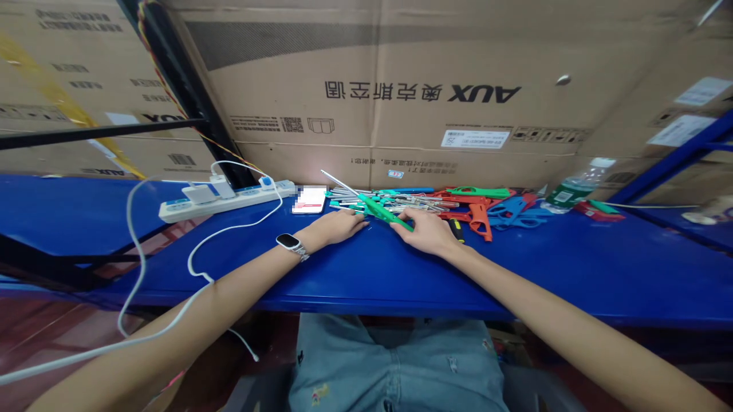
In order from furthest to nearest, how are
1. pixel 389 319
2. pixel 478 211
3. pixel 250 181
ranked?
pixel 389 319 > pixel 250 181 > pixel 478 211

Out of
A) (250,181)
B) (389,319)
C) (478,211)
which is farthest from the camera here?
(389,319)

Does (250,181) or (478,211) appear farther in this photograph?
(250,181)

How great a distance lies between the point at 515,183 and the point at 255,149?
0.737m

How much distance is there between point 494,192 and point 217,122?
2.375 feet

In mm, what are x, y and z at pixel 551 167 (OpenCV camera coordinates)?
(479, -137, 494)

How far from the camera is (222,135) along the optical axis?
45.2 centimetres

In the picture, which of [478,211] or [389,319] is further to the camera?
[389,319]

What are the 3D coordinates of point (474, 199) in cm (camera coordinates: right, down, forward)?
(27.2, -2.2, 48.9)

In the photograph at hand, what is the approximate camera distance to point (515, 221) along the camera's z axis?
1.370ft

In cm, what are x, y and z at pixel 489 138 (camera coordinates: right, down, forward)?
(27.3, -20.9, 43.0)

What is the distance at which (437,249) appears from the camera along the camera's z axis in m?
0.290

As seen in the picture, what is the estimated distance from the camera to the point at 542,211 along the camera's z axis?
1.635ft

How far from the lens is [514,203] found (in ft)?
1.542

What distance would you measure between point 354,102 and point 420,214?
33.7 cm

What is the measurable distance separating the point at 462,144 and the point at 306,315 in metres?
0.669

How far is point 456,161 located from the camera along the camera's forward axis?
488 millimetres

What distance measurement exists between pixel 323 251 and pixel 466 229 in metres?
0.307

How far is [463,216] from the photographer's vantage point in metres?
0.443

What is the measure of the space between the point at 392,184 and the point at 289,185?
11.67 inches

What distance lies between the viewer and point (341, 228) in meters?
0.329

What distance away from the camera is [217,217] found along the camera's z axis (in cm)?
45.1
